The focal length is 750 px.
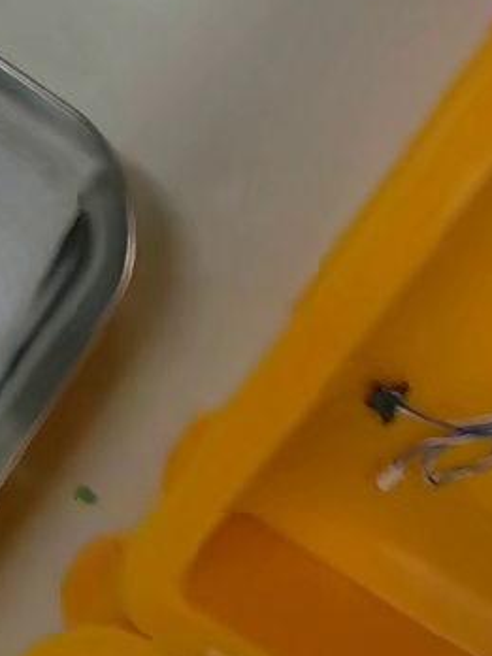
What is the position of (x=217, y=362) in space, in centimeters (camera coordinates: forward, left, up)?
(24.6, 1.0, -1.2)

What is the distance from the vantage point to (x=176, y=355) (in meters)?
0.245

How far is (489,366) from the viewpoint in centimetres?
24.3

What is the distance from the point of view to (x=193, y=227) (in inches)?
9.29

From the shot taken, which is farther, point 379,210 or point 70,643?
point 70,643

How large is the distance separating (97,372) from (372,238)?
0.113 meters

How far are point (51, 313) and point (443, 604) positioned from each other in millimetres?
168

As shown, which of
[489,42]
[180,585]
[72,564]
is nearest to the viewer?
[489,42]

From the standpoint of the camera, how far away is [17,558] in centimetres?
26.0

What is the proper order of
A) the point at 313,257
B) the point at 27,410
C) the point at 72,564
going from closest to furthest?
the point at 27,410, the point at 313,257, the point at 72,564

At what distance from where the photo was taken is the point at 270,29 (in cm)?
22.4

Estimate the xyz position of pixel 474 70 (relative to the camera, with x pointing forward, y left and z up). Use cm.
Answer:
(16.4, -4.6, 5.2)

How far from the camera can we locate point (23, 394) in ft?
0.696

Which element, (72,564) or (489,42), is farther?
(72,564)

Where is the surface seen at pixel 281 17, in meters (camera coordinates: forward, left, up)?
(0.223, -0.010, 0.088)

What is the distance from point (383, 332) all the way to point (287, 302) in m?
0.031

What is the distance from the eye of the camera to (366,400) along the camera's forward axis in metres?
0.244

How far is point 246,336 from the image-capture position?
244mm

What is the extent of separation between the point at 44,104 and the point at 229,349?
96 mm

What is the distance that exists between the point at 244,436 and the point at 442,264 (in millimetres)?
93

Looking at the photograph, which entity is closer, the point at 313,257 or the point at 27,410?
the point at 27,410

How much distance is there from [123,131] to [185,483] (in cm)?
11.1

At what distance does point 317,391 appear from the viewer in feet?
0.582
